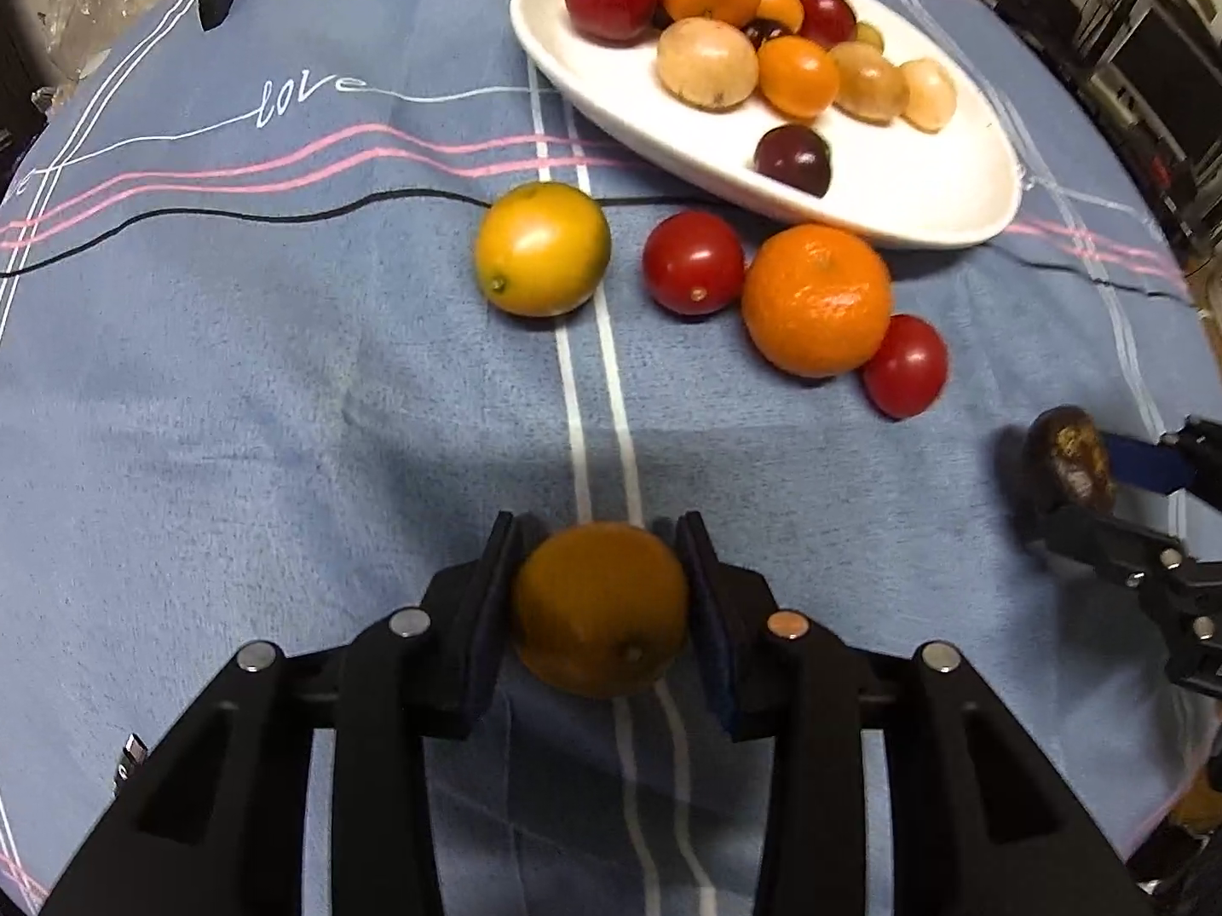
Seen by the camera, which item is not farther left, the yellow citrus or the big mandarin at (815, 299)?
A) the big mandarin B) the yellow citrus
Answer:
A
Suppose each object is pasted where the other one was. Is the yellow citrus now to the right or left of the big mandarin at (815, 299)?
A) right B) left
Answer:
A
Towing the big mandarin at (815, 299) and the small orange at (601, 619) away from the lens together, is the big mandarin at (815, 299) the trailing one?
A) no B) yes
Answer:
A
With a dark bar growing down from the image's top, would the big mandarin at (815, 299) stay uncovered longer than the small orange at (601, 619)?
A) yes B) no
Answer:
B
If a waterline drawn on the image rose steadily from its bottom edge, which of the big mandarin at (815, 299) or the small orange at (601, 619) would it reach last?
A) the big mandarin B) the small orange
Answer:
A
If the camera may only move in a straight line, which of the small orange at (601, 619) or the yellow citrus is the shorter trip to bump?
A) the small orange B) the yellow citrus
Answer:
A
